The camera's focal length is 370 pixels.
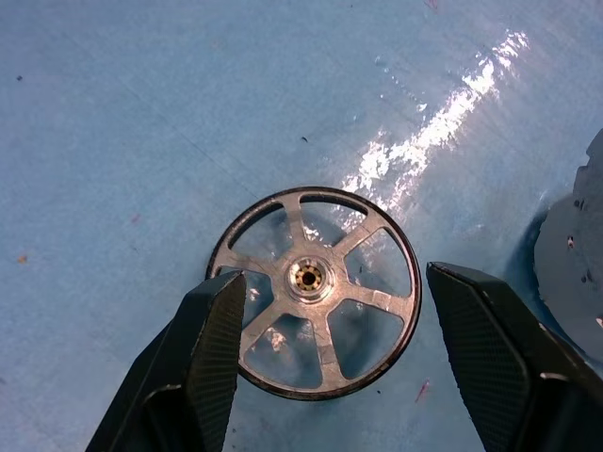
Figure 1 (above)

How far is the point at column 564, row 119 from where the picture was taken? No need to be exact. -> I'd estimate 8 inches.
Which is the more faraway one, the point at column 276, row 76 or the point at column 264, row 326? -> It would be the point at column 276, row 76.
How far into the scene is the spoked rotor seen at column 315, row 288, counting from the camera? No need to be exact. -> The depth is 5 inches.
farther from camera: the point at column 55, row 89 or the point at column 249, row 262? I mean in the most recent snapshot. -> The point at column 55, row 89 lies farther out.
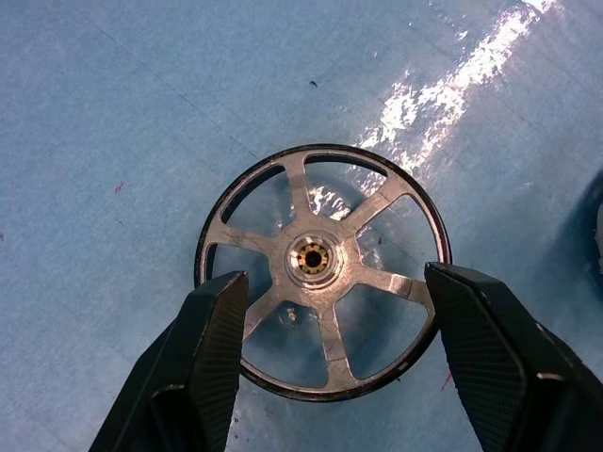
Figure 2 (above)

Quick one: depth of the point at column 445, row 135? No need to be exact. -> 6 inches from the camera.
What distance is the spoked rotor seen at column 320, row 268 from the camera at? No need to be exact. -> 4 inches or so.
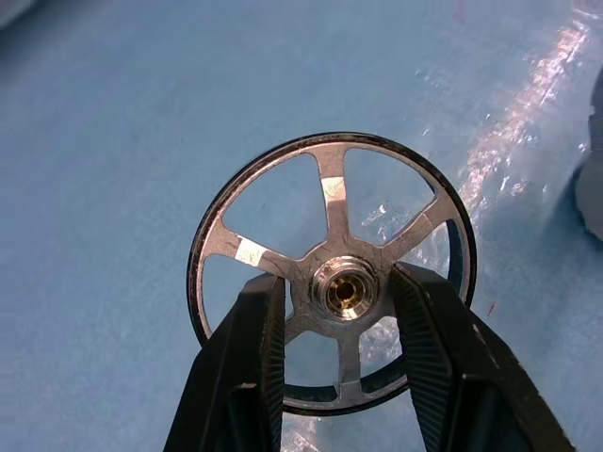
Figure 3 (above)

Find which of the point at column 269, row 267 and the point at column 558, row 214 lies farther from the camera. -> The point at column 558, row 214 is the more distant one.
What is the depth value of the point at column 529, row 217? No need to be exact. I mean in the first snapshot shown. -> The camera is 8 inches from the point at column 529, row 217.
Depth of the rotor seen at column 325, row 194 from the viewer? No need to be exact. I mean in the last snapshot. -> I'd say 4 inches.
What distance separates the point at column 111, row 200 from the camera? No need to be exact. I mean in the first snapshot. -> About 6 inches from the camera.
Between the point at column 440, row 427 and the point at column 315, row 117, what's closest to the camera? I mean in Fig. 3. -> The point at column 440, row 427 sits closer.
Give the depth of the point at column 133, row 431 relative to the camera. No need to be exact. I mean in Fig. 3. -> 8 inches or so.
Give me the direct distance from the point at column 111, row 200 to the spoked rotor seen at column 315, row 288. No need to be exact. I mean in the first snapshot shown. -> Around 4 inches.
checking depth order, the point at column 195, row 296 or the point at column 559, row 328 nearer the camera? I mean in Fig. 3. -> The point at column 195, row 296 is closer.
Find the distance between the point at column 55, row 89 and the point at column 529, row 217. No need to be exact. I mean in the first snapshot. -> They're about 9 inches apart.
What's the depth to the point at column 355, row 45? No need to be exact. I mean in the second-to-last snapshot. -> About 6 inches.
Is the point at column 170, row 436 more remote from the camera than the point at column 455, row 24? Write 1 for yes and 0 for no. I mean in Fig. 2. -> 0
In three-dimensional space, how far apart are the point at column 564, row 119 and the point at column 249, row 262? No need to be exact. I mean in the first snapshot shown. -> roughly 8 inches
